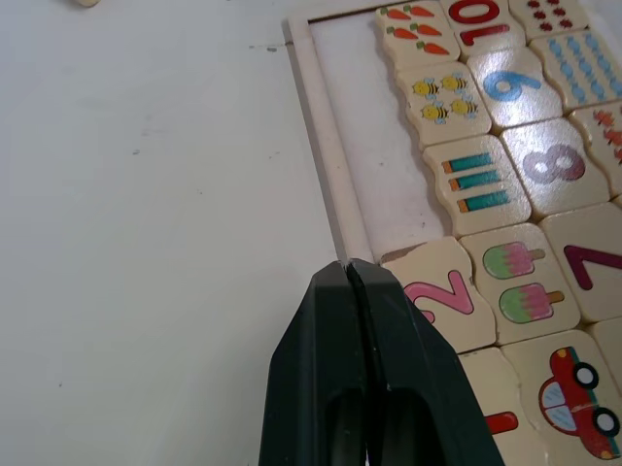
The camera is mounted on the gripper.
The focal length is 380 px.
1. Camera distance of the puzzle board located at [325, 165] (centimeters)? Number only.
14
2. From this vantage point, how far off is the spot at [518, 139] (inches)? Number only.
5
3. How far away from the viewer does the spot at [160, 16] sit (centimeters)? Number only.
18
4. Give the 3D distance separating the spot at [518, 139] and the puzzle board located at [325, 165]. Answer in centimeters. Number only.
7
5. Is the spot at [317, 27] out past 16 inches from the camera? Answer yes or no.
no
